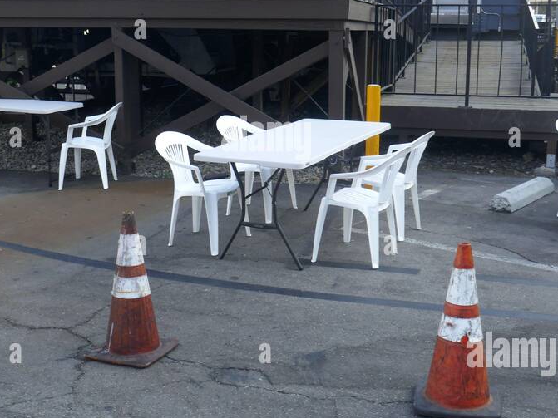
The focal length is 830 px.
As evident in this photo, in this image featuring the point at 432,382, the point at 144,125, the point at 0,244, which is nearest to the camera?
the point at 432,382

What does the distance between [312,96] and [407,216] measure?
484 centimetres

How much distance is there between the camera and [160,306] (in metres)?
5.45

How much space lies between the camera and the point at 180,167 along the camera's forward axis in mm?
6812

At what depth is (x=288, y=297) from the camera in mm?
5643

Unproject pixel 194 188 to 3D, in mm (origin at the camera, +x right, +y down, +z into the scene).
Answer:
(-695, -171, 6824)

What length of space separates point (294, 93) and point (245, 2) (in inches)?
165

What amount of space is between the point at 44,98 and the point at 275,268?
22.5 feet

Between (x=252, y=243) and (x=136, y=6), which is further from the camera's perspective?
(x=136, y=6)

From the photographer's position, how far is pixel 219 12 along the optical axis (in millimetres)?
8923

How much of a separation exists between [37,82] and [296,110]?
16.5 ft

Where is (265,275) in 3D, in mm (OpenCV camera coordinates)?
(-98, 486, 6132)

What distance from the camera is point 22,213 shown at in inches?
316

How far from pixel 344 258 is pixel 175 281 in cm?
138

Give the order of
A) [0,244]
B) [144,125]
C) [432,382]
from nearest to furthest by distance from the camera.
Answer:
[432,382] → [0,244] → [144,125]

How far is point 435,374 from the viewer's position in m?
3.98

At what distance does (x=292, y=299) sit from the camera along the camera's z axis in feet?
18.4

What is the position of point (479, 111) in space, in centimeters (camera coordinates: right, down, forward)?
(236, -115, 984)

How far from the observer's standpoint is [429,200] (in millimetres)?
8693

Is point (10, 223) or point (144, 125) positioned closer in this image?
point (10, 223)

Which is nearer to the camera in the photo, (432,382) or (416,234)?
(432,382)

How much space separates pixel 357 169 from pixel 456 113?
143 cm

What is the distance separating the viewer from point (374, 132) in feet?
25.2
